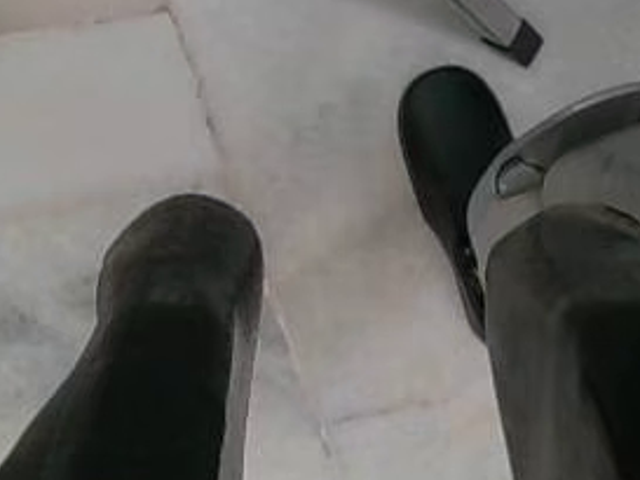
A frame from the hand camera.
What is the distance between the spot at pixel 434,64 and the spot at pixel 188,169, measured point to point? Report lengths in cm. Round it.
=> 16 centimeters
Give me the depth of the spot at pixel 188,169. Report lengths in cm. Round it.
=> 58 centimeters
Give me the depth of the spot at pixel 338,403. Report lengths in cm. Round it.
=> 60 centimeters
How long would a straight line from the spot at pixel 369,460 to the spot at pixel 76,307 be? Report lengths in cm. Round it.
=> 21 centimeters
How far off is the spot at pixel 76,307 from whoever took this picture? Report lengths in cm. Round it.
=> 60 centimeters
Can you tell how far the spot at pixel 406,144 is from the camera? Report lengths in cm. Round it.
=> 57 centimeters
